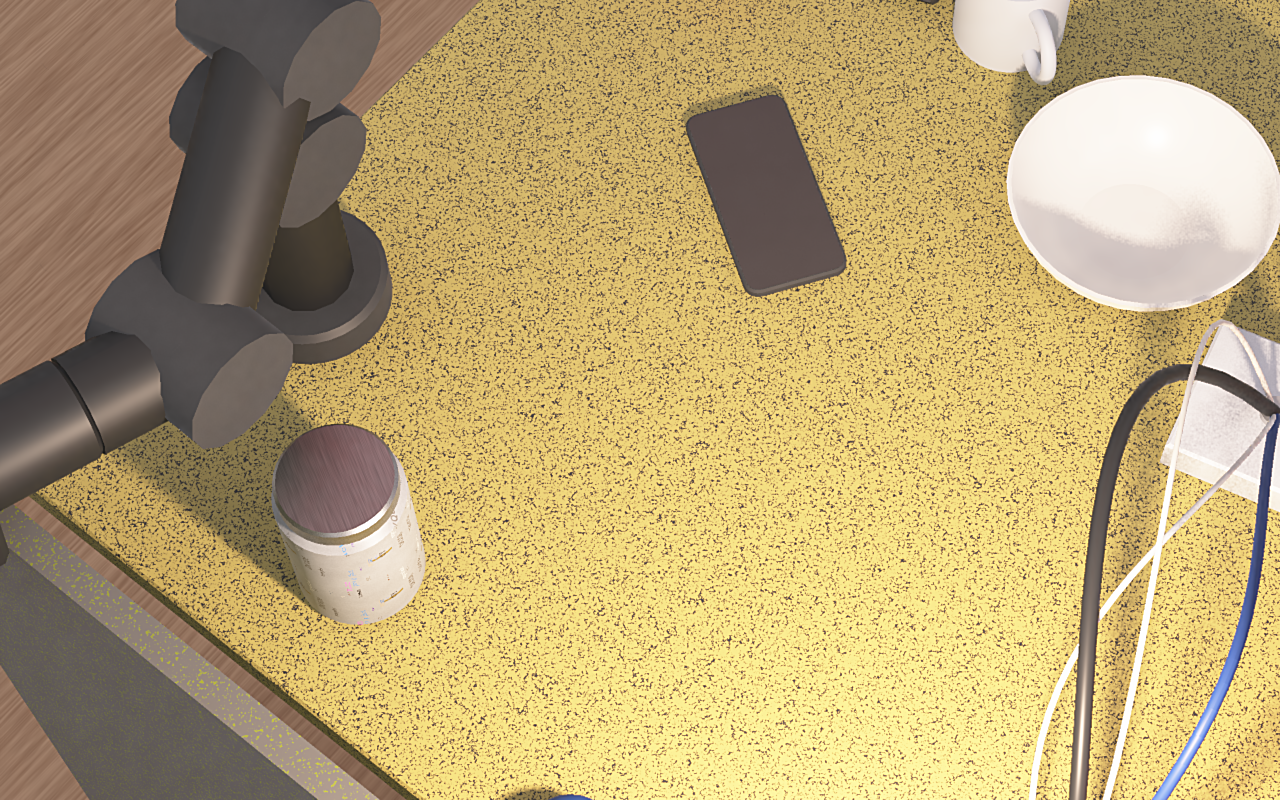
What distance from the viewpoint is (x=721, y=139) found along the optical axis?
1755 millimetres

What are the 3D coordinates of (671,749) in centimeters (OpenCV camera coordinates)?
(1.9, 20.9, 156.6)

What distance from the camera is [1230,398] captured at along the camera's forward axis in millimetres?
1633

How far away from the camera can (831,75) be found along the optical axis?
5.859ft

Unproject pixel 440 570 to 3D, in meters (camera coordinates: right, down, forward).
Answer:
(-0.124, 0.106, 1.624)

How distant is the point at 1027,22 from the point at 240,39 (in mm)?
557

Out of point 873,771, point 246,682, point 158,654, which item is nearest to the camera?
point 158,654

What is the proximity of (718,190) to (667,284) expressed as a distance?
75mm

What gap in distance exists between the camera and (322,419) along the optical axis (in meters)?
1.676

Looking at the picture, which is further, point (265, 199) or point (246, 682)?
point (246, 682)

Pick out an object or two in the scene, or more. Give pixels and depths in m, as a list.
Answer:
- phone [765, 196]: 1.733 m
- bowl [1144, 192]: 1.731 m

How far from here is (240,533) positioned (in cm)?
164.0

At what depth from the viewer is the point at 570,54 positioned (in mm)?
1801

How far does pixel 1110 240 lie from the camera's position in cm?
171.4

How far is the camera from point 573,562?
1.624 metres

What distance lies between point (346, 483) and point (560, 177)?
334 mm

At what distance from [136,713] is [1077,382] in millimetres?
622

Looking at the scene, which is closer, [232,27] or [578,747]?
[232,27]
